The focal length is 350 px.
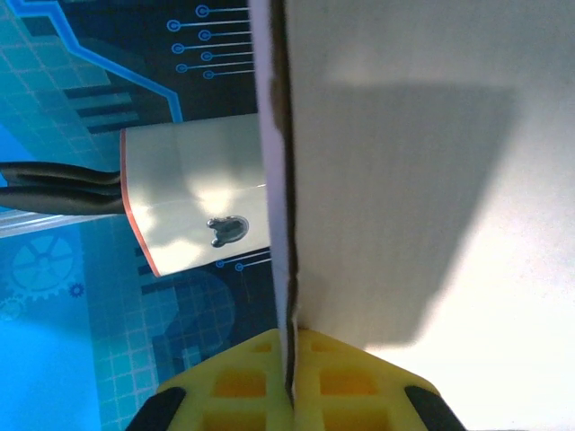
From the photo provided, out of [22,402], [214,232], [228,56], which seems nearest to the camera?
[214,232]

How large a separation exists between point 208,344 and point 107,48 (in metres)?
0.550

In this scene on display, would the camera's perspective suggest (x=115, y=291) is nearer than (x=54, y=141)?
No

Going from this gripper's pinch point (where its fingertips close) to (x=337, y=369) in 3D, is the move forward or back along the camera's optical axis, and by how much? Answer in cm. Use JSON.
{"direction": "back", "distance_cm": 2.1}

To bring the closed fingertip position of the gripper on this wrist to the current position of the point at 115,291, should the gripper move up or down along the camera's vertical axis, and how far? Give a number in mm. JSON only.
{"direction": "down", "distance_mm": 115}

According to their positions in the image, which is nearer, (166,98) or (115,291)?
(166,98)

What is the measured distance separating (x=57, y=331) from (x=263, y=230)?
567mm

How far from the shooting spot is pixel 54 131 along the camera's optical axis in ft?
1.859

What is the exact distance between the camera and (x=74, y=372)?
0.661 meters

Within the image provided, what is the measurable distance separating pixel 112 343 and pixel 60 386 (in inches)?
4.35

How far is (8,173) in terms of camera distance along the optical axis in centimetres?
33.1

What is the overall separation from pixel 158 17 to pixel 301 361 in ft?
1.610

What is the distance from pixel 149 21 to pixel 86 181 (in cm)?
22.7

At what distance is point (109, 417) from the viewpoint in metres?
0.643

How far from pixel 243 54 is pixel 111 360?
0.609 m

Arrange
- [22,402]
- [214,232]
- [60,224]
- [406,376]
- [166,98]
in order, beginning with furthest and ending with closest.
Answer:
[60,224], [22,402], [166,98], [214,232], [406,376]

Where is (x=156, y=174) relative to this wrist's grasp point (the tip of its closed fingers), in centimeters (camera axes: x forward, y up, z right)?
(22.4, 7.5, -12.1)

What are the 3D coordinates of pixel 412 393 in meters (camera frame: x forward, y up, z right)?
(0.061, -0.031, 0.022)

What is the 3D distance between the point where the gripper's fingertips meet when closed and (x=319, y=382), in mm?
25

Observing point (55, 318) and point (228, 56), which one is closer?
point (228, 56)

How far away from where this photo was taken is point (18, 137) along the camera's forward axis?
558 millimetres

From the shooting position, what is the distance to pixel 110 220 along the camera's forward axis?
2.550 ft

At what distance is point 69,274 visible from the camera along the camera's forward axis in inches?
28.47

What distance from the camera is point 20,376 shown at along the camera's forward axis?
645 millimetres

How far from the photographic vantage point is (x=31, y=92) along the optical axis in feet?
1.608

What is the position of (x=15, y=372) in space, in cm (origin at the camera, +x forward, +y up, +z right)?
(64.7, -28.4, -50.7)

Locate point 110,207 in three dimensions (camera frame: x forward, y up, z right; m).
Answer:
(0.364, 0.012, -0.185)
